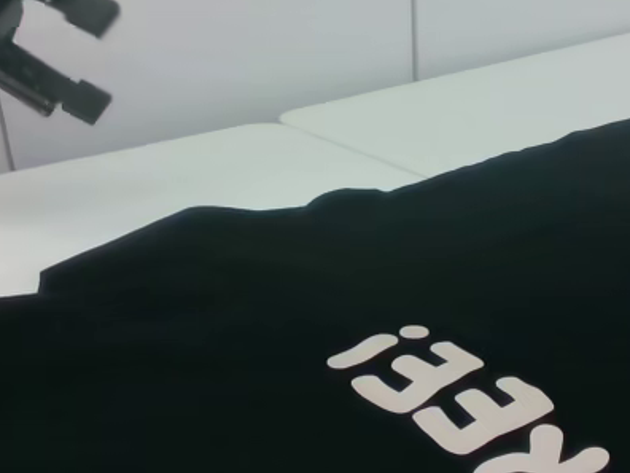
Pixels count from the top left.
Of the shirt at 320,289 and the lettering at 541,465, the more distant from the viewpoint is the shirt.
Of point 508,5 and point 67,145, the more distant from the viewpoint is point 508,5.
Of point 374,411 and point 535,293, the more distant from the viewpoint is point 535,293.
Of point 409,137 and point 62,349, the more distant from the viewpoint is point 409,137.
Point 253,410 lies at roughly forty-one centimetres from the camera.
